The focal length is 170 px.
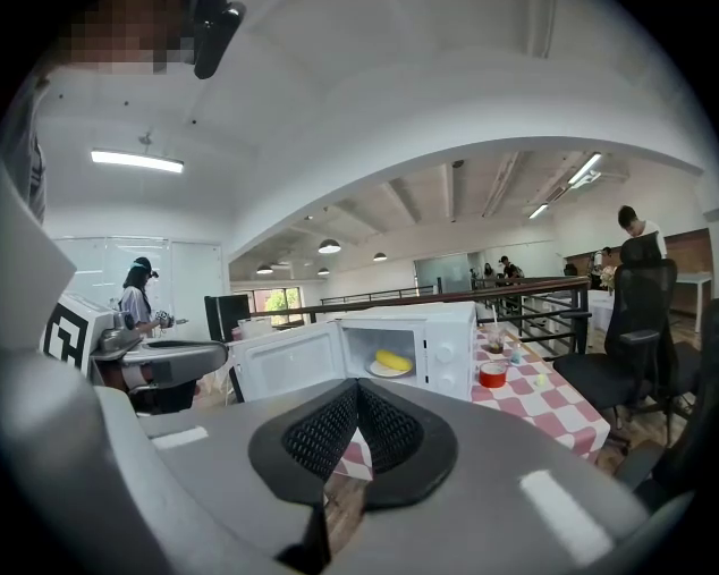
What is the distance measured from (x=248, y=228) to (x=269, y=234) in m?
0.465

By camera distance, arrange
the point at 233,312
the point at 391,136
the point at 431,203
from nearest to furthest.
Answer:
the point at 391,136
the point at 233,312
the point at 431,203

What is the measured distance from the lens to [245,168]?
88.56 inches

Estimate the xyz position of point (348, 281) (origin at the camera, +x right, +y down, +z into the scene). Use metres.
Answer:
(-0.353, -0.184, 5.579)

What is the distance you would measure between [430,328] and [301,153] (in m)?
2.464

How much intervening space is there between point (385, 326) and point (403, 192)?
4273 mm

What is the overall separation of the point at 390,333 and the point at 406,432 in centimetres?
73.5

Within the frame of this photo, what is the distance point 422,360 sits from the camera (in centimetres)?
41.8

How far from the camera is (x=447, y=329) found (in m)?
0.343

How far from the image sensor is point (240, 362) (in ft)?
1.252

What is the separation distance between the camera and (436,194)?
3.860 meters

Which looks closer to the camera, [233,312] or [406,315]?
[406,315]

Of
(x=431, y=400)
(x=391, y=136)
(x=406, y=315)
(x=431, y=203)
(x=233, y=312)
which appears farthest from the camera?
(x=431, y=203)

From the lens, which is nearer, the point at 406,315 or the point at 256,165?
the point at 406,315

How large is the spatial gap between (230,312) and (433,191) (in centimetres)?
466.8

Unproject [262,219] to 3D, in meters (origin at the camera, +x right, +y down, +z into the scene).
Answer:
(-1.397, -0.993, 2.196)

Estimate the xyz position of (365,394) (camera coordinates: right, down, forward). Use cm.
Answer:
(0.4, 6.1, 8.9)

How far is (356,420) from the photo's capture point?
9.2 centimetres

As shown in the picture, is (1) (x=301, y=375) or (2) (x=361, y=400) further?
(1) (x=301, y=375)

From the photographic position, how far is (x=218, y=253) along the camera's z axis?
8.433 ft

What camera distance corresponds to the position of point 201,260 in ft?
7.486

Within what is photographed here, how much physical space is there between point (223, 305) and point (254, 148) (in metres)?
2.428

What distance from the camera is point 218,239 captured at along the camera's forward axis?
8.345ft
